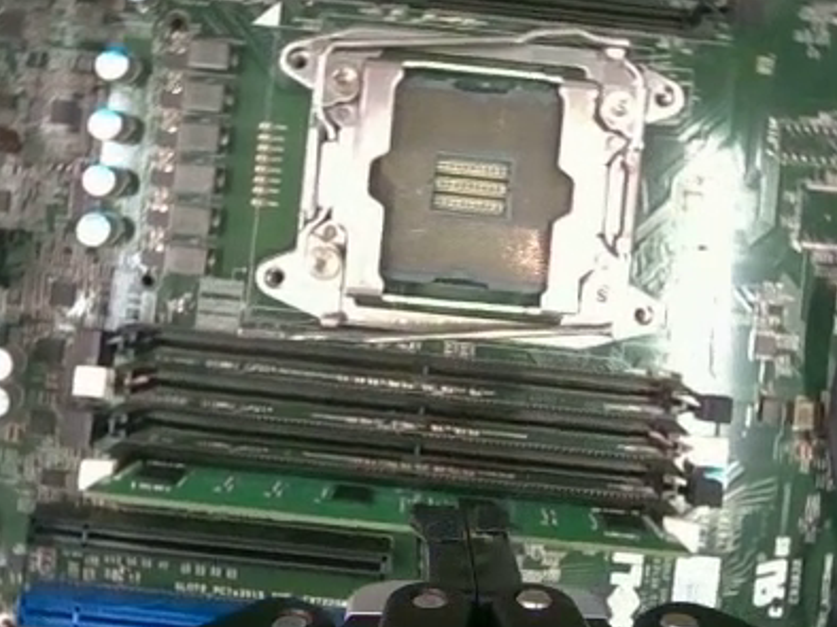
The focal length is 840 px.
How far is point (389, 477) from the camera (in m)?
0.21
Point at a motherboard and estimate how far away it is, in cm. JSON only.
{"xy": [370, 173], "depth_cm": 21.0}
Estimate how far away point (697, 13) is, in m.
0.21
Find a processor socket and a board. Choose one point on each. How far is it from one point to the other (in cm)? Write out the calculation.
Processor socket: pixel (474, 162), depth ≈ 21.2 cm
Board: pixel (814, 168), depth ≈ 21.5 cm
Offset in the image plane ≈ 8.8 cm
Depth offset = 21.5 - 21.2 = 0.3 cm
Straight-line distance = √(offset in the image plane² + depth offset²) = √(8.8² + 0.3²) = 8.8 cm
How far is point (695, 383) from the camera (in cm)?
21.3
